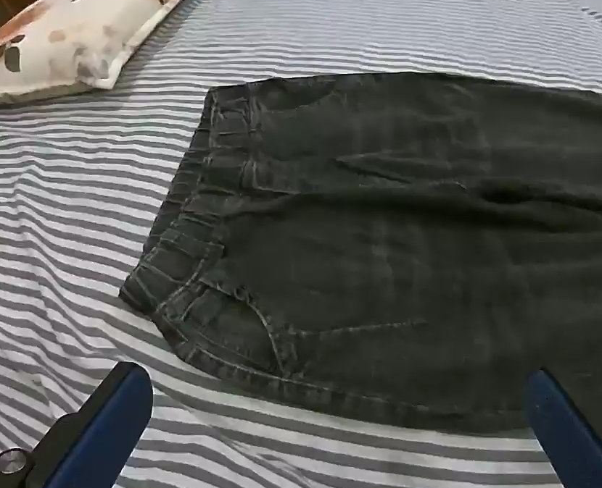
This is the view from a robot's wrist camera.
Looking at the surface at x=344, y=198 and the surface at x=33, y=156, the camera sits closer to the surface at x=344, y=198.
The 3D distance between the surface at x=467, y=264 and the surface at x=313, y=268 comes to 13.1 centimeters.
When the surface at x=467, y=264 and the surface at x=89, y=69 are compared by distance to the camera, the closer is the surface at x=467, y=264.
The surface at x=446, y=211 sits 39.4 centimeters from the camera.
